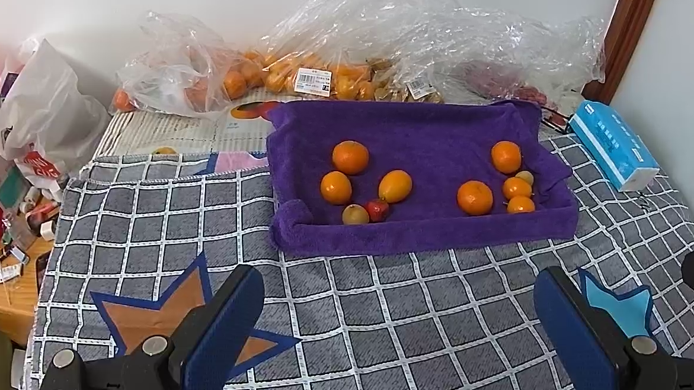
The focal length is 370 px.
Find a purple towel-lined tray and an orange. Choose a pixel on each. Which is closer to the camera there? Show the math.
Purple towel-lined tray: at (424, 232), depth ≈ 34.3 cm
Orange: at (475, 197), depth ≈ 38.9 cm
Depths: 34.3 < 38.9
Answer: purple towel-lined tray
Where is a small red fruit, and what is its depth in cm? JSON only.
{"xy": [377, 210], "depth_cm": 36.1}
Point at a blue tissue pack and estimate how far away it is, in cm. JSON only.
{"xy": [613, 144], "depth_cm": 48.1}
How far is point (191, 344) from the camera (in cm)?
6.8
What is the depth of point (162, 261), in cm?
28.8
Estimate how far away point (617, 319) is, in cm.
31.7
